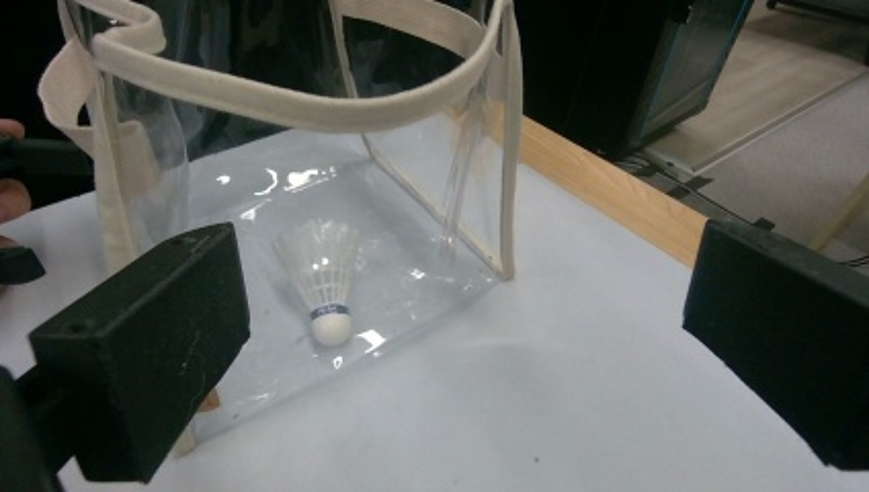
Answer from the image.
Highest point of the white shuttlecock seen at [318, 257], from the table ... 0.02 metres.
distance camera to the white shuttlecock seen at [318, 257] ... 0.36 metres.
